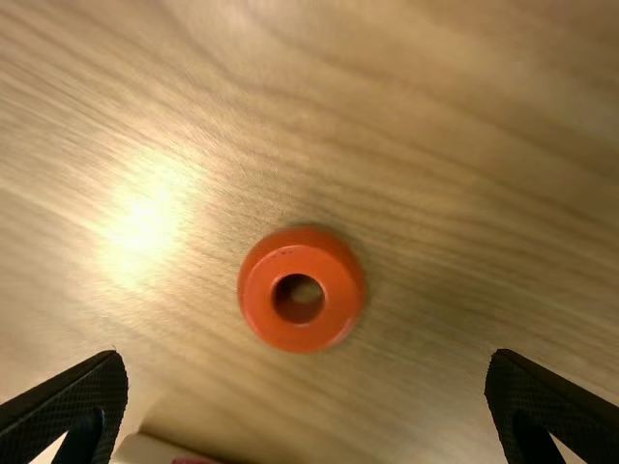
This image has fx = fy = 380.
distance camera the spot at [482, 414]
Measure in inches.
Depth: 5.8 inches.

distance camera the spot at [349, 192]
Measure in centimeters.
About 13.3 centimeters.

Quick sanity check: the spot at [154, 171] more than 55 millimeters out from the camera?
yes

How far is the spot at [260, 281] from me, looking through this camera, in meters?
0.121 meters.

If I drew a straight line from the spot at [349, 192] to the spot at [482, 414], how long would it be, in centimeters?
Roughly 10.3 centimeters in a straight line.

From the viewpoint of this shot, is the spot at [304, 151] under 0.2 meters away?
yes

